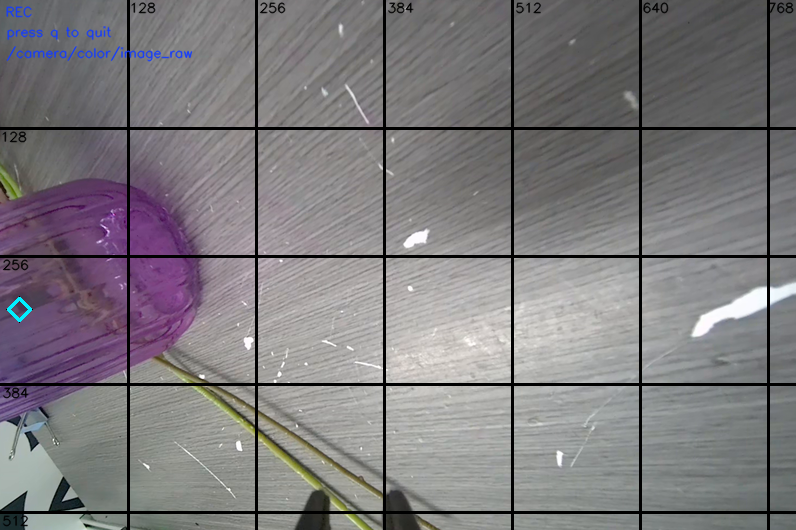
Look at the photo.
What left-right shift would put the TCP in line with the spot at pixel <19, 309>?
From here, 0.162 m to the left.
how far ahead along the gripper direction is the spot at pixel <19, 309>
Looks like 0.093 m.
